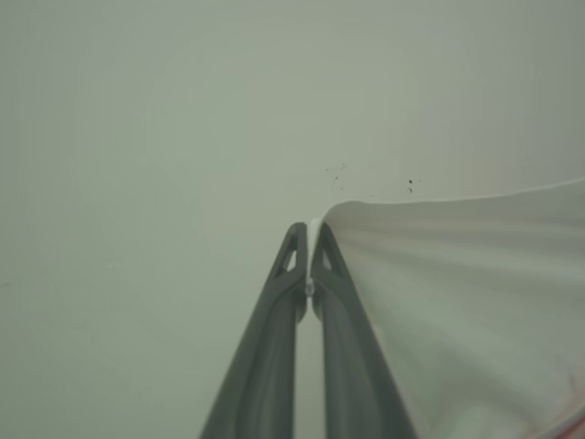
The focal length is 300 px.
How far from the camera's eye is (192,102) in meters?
0.440

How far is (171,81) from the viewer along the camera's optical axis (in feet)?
1.435

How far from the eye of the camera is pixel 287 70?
0.442m

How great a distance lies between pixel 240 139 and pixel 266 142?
3.8 centimetres

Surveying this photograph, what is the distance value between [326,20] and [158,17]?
253mm

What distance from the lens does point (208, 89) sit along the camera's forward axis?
0.436m

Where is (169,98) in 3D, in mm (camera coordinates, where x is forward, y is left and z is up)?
(437, 176, 174)

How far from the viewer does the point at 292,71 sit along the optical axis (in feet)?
1.451

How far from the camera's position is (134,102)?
1.424 feet

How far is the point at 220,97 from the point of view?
43.5 centimetres

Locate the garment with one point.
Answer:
(510, 293)

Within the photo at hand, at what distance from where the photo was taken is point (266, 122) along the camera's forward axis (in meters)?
0.437

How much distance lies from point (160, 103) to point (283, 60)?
0.189m

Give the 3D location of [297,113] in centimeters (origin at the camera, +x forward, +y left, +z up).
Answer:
(44.2, -0.7, 15.9)

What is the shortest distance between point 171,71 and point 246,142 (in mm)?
150
